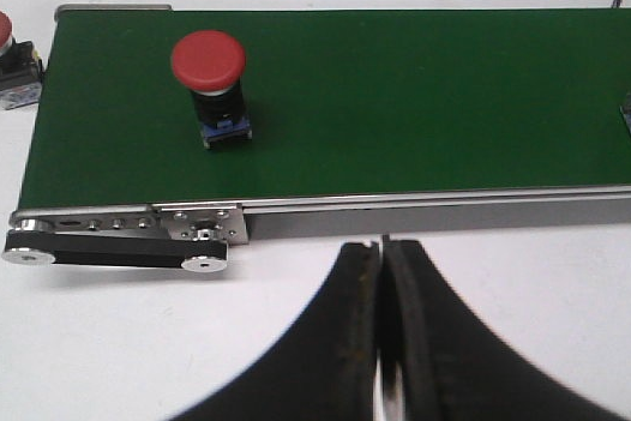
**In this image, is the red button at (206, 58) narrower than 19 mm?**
No.

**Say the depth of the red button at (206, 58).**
307 mm.

